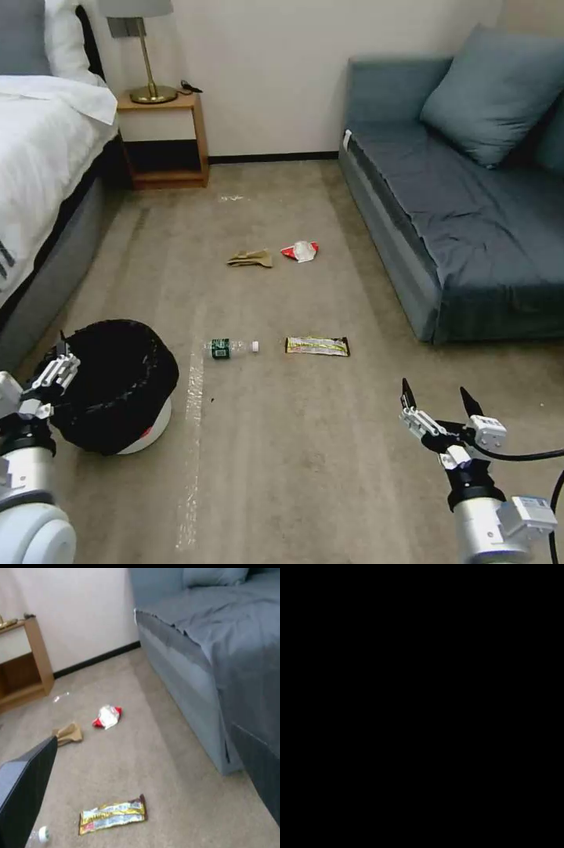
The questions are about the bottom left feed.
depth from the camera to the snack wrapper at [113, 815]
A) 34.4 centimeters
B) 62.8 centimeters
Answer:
B
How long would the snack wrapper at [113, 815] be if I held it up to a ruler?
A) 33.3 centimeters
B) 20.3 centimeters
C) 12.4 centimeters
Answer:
B
